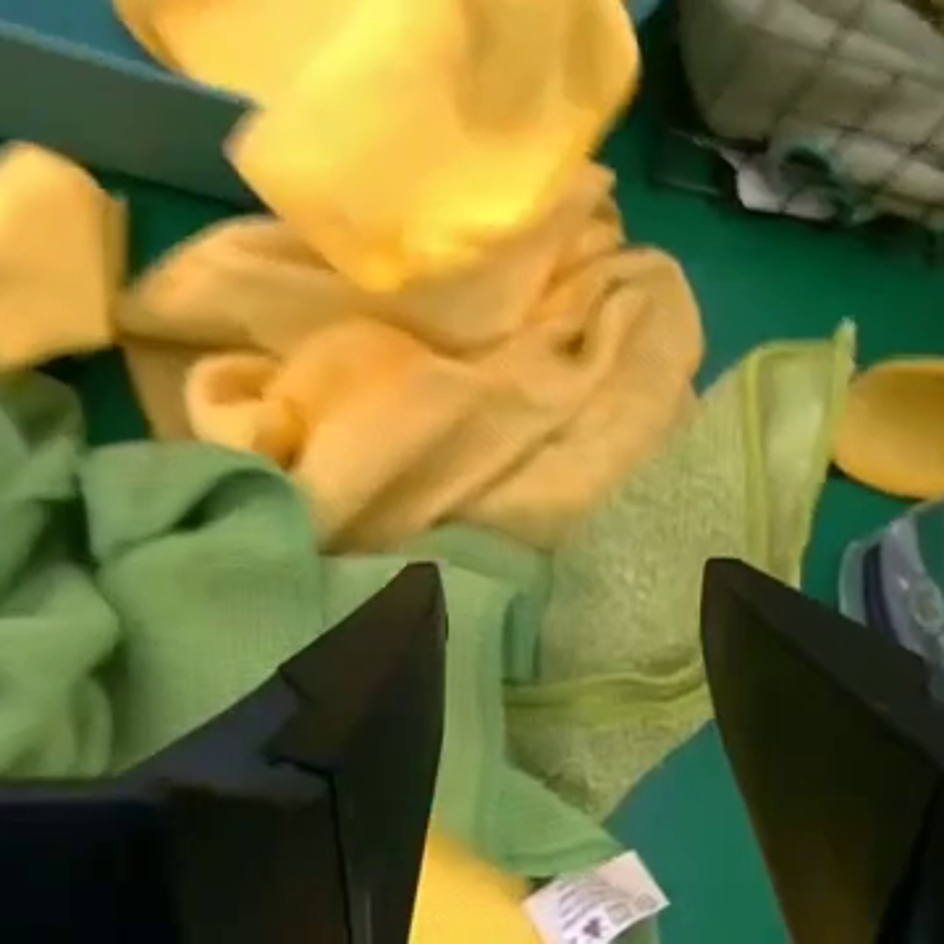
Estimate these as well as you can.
How far is the yellow towel at [439, 368] laterally from where the fingertips are in cm? -> 2.3 cm to the left
Side of the green towel at [45, 604] with respect to the end effector: left or right? -> left
Tell me how far into the scene the yellow towel at [439, 368] sits, measured from the camera. (Unit: cm) -> about 23.2 cm
